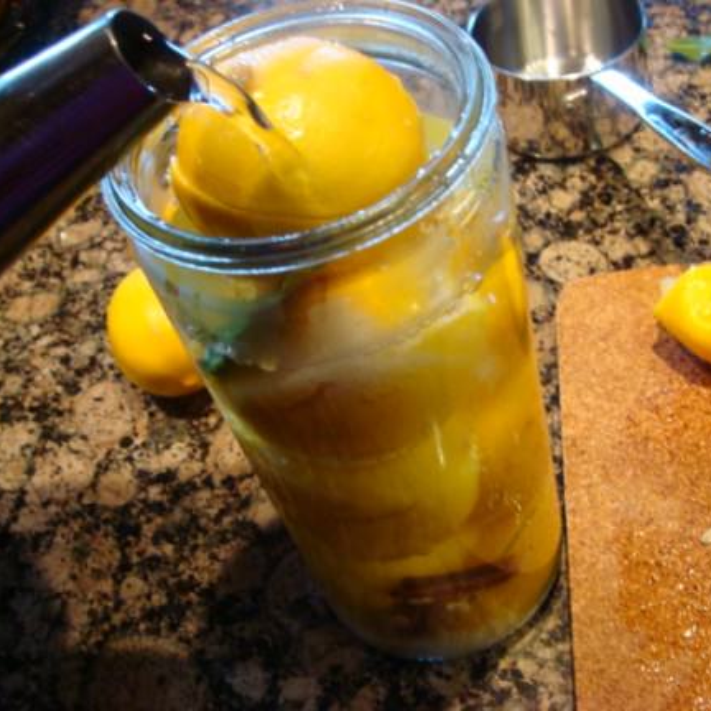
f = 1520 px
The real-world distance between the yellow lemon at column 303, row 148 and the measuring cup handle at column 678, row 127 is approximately 0.231 meters.
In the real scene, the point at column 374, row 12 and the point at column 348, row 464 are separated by 0.128 meters, point to point.
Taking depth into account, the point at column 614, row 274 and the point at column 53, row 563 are 0.231 meters apart.
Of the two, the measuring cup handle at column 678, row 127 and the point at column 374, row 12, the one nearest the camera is the point at column 374, row 12.
